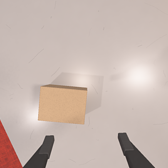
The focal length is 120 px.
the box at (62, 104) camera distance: 8.3 in
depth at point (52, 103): 8.3 in
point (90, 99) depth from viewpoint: 10.4 in
